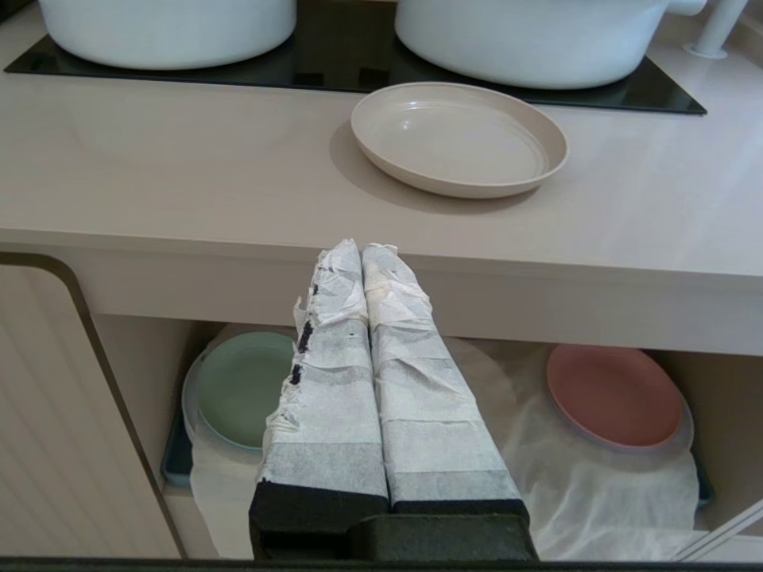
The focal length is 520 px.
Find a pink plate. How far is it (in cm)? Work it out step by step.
Position in the image: (614, 394)
Edge pixels: (549, 393), (685, 401)
Size in the image = √((685 − 549)² + (401 − 393)²) = 136 px
Real size ≈ 19.8 cm
Distance from the camera = focal length × real size / size in the image = 520 × 19.8 / 136 = 75.7 cm
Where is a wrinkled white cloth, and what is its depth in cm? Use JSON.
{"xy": [602, 485], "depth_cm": 71.2}
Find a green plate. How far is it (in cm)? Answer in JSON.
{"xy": [241, 389], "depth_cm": 78.0}
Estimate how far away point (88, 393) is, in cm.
52.3
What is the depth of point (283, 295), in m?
0.421
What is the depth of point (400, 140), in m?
0.501
